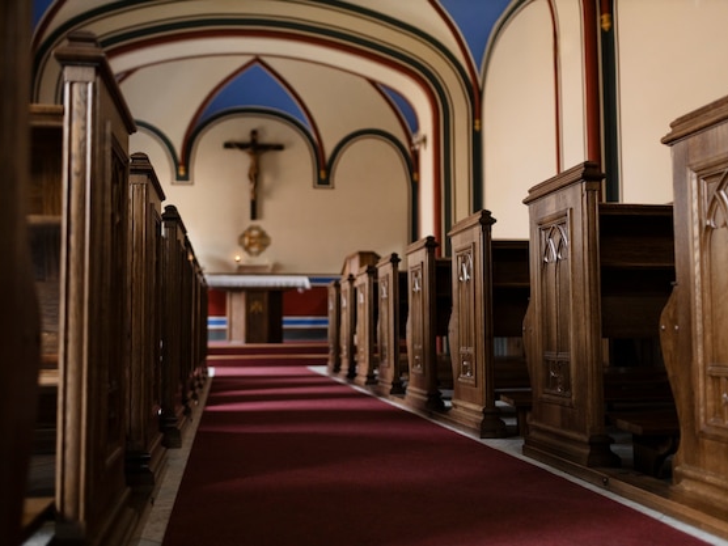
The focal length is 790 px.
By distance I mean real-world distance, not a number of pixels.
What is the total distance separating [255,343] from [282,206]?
4.49 metres

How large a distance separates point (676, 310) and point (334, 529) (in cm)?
135

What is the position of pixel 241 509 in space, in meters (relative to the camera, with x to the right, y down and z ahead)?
(-0.41, 0.78, 2.61)

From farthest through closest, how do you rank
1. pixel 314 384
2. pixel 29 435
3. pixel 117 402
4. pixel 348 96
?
pixel 348 96
pixel 314 384
pixel 117 402
pixel 29 435

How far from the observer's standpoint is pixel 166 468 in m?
3.33

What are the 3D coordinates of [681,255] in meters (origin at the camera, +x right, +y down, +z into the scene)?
(1.05, -0.06, 2.62)

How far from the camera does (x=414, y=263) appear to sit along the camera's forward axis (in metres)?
5.68

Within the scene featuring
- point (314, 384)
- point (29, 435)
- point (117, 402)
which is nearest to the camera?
point (29, 435)

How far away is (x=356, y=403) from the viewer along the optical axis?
5.89 metres

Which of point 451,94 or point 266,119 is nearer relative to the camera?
point 451,94

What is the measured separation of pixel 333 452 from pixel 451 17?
7650 millimetres

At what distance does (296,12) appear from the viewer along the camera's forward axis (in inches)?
411

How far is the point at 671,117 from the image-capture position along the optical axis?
6.19m

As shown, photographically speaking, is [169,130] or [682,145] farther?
[169,130]

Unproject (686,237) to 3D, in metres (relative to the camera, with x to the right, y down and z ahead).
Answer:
(1.06, -0.12, 2.59)

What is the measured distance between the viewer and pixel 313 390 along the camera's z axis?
7018mm

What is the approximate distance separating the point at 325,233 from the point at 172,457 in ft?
40.0

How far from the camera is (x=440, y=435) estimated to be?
4287 millimetres

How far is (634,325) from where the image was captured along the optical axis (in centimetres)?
354

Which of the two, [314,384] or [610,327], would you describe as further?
[314,384]

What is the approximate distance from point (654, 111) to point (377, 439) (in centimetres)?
396

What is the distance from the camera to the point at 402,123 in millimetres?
15003

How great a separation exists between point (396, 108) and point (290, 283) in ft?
14.6
